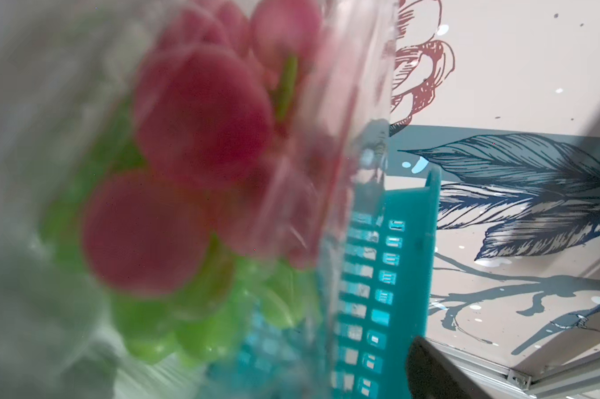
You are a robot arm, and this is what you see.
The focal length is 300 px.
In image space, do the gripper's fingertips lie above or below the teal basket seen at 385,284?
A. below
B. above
A
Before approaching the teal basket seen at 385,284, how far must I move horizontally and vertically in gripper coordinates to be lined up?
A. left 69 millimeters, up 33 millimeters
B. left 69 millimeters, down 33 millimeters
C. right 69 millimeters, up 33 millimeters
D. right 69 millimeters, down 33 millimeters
D
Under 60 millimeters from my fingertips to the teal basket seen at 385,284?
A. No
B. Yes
A
